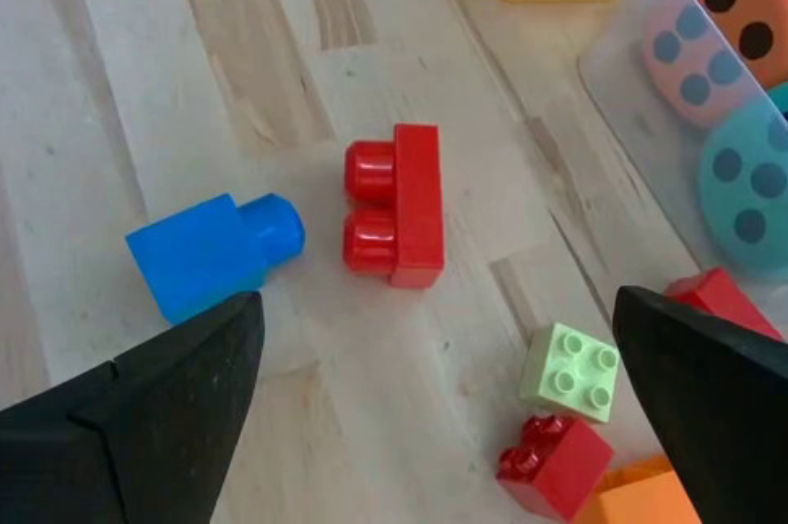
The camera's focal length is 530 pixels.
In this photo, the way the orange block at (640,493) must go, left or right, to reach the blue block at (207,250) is left.
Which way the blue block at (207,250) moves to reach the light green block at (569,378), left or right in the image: right.
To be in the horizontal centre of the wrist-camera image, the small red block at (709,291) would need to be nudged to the left.
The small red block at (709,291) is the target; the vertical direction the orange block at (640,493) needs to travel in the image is up.
